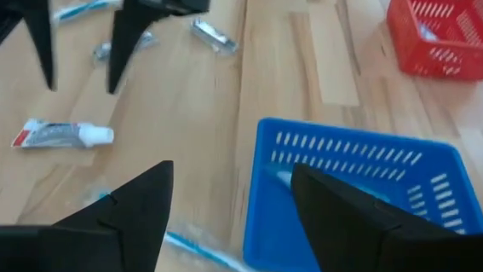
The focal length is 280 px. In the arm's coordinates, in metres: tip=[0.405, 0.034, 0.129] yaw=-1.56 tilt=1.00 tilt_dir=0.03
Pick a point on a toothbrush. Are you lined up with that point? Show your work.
Toothbrush: pixel (219, 257)
Going straight down, the gripper lands at: (228, 252)
Error right in the image: about -0.008 m
Error up in the image: about -0.006 m
Image right, in the arm's axes = (cos(yaw), sin(yaw)) = (cos(-1.56), sin(-1.56)) = (0.011, -1.000)
Image up, in the arm's axes = (-sin(yaw), cos(yaw)) = (1.000, 0.011)
Move = error right * image right + error up * image up = -0.008 * (0.011, -1.000) + (-0.006) * (1.000, 0.011) = (-0.006, 0.008) m
Goal = tip + move = (0.405, 0.034) + (-0.006, 0.008) = (0.399, 0.042) m
Length of the move = sqrt((-0.006)^2 + 0.008^2) = 0.010 m
Lined up (within 0.02 m)? 0.010 < 0.02, so yes
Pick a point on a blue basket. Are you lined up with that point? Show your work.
Blue basket: pixel (408, 170)
Going straight down, the gripper lands at: (228, 252)
Error right in the image: about 0.156 m
Error up in the image: about 0.060 m
Image right, in the arm's axes = (cos(yaw), sin(yaw)) = (cos(-1.56), sin(-1.56)) = (0.011, -1.000)
Image up, in the arm's axes = (-sin(yaw), cos(yaw)) = (1.000, 0.011)
Move = error right * image right + error up * image up = 0.156 * (0.011, -1.000) + 0.060 * (1.000, 0.011) = (0.062, -0.155) m
Goal = tip + move = (0.405, 0.034) + (0.062, -0.155) = (0.467, -0.121) m
Length of the move = sqrt(0.062^2 + (-0.155)^2) = 0.167 m
Lined up (within 0.02 m)? 0.167 >= 0.02, so no
